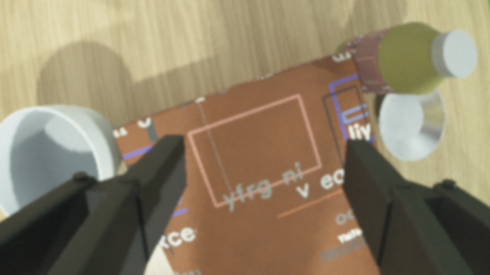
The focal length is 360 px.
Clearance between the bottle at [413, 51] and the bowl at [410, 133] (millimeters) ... 7
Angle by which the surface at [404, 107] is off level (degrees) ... 0
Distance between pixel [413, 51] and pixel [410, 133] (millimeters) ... 160
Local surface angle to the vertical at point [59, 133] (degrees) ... 90
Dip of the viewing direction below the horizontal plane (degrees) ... 79
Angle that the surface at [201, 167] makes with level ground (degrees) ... 0
